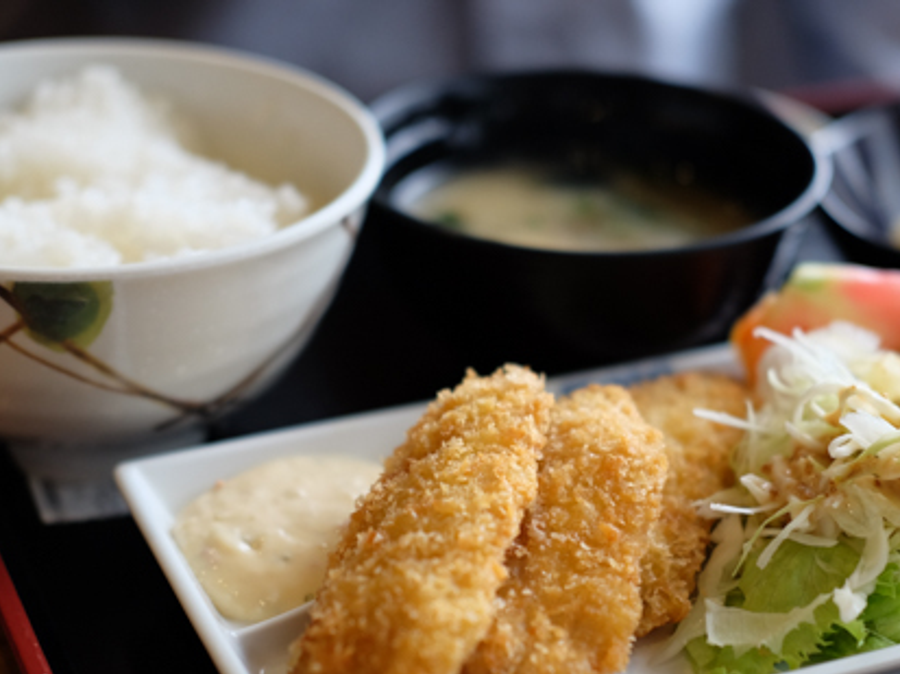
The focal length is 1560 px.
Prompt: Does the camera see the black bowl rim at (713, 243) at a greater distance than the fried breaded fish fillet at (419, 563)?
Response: Yes.

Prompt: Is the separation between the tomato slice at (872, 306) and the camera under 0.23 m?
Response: No.

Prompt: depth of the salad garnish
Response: 0.328 m.

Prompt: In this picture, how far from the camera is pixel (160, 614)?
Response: 0.338 m.

